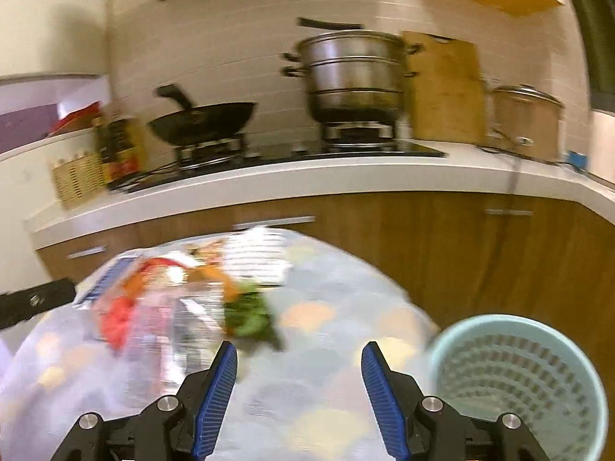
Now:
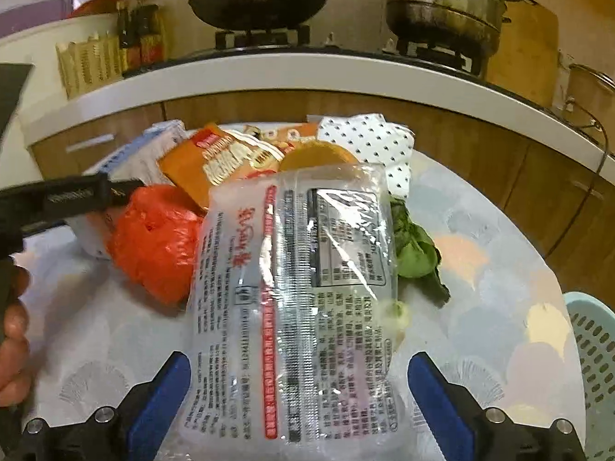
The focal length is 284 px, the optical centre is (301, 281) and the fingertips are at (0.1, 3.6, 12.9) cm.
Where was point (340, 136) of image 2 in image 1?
[232, 249]
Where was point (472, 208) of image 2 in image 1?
[339, 277]
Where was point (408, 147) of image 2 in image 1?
[281, 246]
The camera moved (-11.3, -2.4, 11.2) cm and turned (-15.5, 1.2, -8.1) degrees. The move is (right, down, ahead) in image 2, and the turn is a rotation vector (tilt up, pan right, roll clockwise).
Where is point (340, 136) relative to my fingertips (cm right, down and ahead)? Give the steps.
In image 1: (232, 249)
Lens distortion: large, but it mostly cancels out here
Corrected for the turn = (232, 249) rotated by (15.5, -1.2, 8.1) degrees = (231, 155)
Shift in x = 231 − 340 = -109 px
Pixels from centre = 231 − 301 = -70 px
Depth = (focal length × move right − pixels from centre × move ahead) / shift = (284 × (-11.3) − (-70) × 11.2) / (-109) = (-3209.2 − (-784)) / (-109) = -2425.2 / (-109) = 22.2 cm
Right of the camera ≈ 3.4 cm
Down from the camera ≈ -12.5 cm
Offset = (right, down, depth) − fingertips = (3.4, -12.5, 22.2) − (0.1, 3.6, 12.9) = (3.3, -16.1, 9.3) cm
Between the fingers? no
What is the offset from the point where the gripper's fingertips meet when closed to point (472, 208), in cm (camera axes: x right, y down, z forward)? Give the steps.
In image 1: (339, 277)
Lens distortion: too large to triangulate
Estimated depth ≈ 22.3 cm
Right of the camera ≈ 15.9 cm
Down from the camera ≈ -6.7 cm
Offset = (right, down, depth) − fingertips = (15.9, -6.7, 22.3) − (0.1, 3.6, 12.9) = (15.8, -10.3, 9.4) cm
Between the fingers? no
